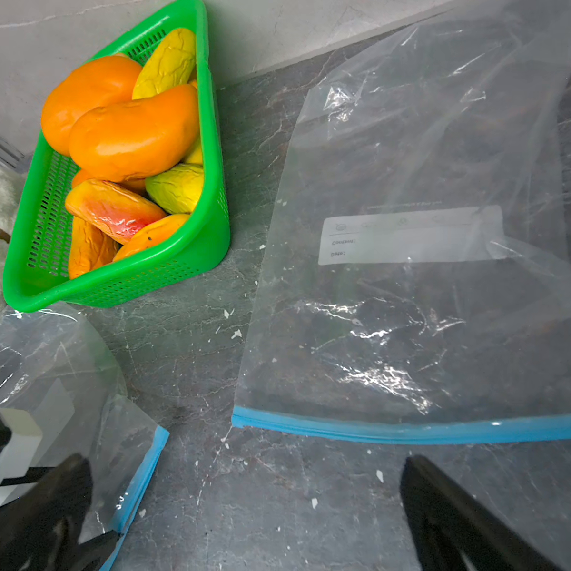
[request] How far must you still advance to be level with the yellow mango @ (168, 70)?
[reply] 37.0 centimeters
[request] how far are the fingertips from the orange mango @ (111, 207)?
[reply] 33.3 centimeters
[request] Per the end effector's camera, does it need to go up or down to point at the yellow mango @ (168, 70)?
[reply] up
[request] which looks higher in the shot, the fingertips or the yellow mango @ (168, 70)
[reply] the yellow mango @ (168, 70)
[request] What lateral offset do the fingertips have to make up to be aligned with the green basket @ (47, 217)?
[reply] left by 25.7 centimeters
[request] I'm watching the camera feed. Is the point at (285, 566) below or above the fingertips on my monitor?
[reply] below
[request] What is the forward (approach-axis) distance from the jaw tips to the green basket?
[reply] 32.7 centimeters
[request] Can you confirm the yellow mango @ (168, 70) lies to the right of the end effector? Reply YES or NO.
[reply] NO
